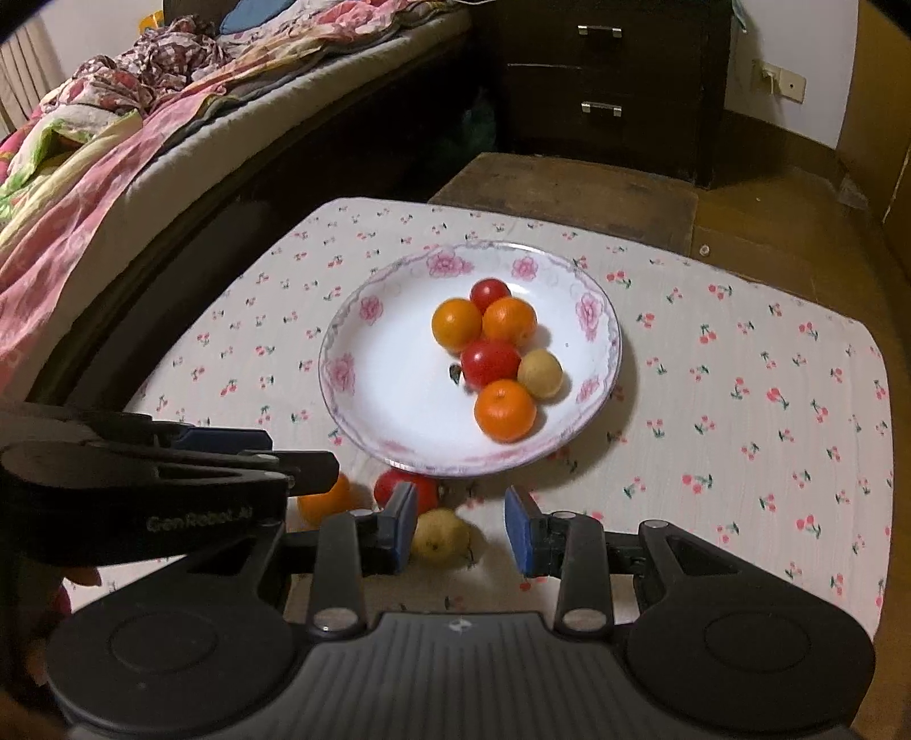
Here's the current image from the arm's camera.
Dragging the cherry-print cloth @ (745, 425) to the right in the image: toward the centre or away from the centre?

away from the centre

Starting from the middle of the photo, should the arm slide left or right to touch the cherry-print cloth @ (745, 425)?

right

